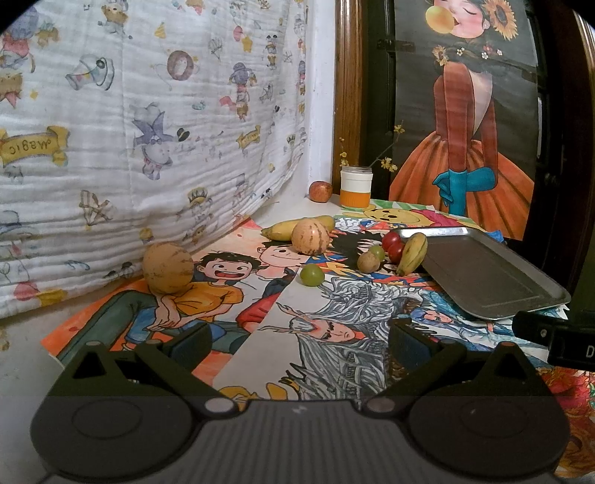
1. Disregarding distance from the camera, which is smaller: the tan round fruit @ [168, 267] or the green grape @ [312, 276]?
the green grape
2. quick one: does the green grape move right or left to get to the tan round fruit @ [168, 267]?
left
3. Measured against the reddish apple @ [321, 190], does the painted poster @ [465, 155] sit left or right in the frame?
right
